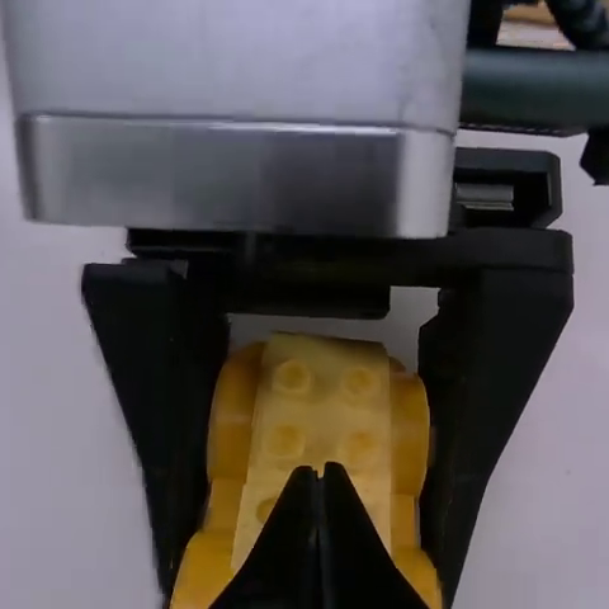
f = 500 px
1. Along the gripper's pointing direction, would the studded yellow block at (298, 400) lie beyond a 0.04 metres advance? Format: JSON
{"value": false}
